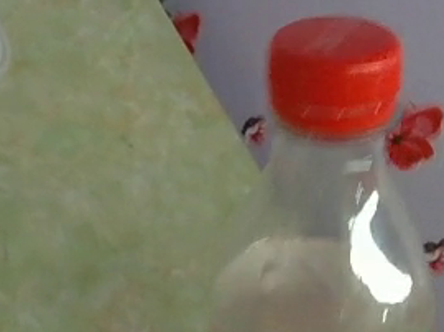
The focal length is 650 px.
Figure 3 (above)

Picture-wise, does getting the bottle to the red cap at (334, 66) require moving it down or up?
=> up
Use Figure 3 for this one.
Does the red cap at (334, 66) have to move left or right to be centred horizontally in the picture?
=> left
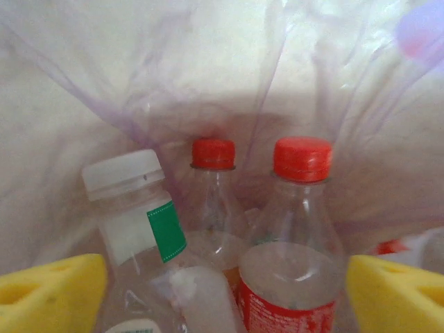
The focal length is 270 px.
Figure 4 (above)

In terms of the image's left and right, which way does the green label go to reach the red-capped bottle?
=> right
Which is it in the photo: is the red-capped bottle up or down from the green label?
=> down
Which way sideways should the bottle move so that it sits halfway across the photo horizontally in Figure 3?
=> left
